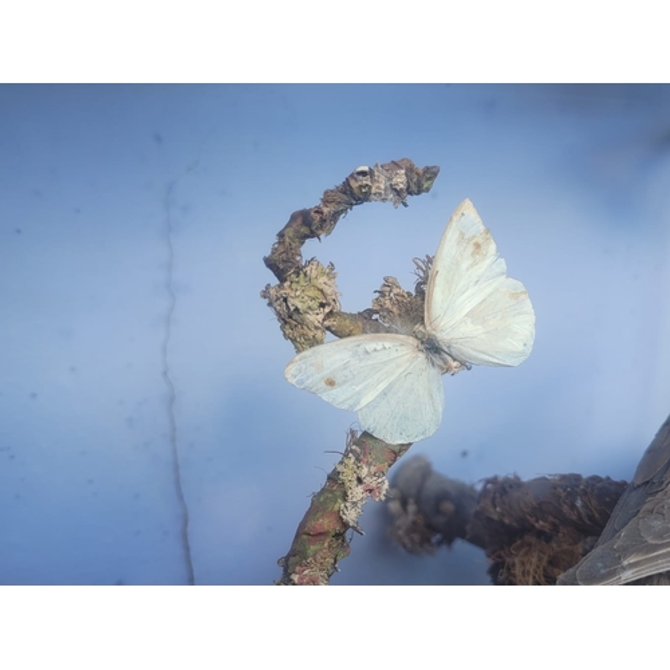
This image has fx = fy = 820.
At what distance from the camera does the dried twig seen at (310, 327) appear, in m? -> 0.18 meters
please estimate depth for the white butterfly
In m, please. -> 0.18 meters
